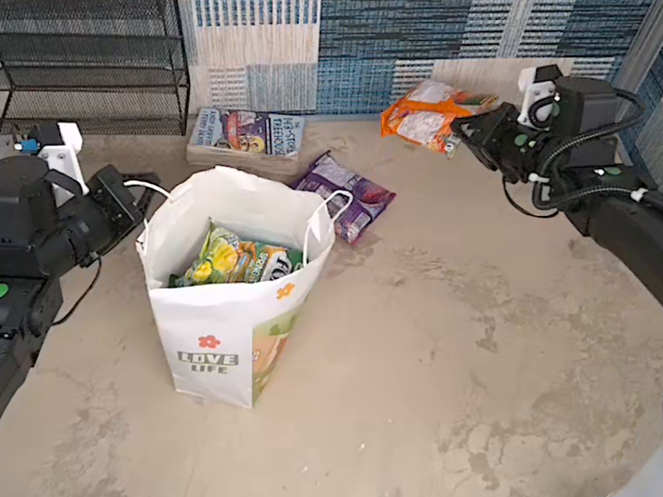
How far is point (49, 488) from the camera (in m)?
0.826
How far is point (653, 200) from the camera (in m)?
0.628
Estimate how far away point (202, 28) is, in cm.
113.2
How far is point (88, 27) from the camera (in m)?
1.118
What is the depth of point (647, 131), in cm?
118.6
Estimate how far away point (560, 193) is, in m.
0.693
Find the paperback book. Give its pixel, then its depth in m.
(256, 133), 1.193 m
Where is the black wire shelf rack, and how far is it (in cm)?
(26, 11), 107.6 cm
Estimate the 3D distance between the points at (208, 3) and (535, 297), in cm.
69.8
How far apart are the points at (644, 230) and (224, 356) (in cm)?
47.3
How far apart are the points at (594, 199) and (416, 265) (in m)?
0.416
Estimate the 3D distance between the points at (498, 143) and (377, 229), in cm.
31.2
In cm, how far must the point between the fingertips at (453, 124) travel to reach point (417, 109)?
7.5
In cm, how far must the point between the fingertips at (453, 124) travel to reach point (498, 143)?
10.4
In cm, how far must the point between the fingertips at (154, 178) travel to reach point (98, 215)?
11.4
